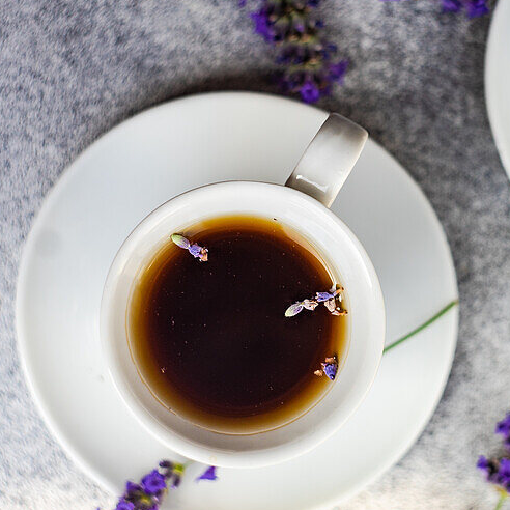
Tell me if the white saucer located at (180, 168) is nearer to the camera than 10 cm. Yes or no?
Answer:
No.
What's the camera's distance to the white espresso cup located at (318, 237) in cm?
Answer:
Maybe 28.0 cm.
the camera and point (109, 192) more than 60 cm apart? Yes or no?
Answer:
No.
